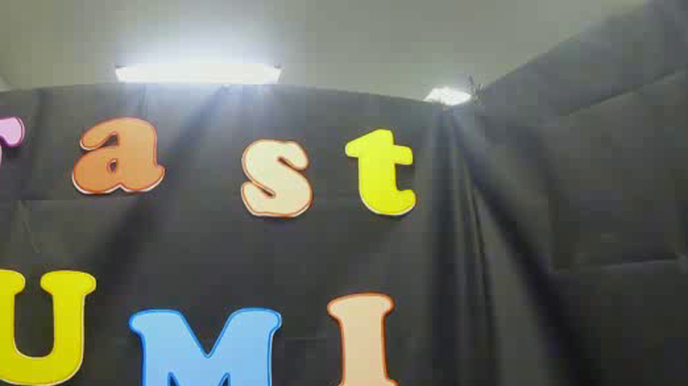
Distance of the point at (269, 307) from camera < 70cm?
no
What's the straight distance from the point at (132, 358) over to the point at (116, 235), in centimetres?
33
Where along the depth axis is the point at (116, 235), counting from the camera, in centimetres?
85
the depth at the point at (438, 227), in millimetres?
1188
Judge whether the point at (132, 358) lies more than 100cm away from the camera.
no
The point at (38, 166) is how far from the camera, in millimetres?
857
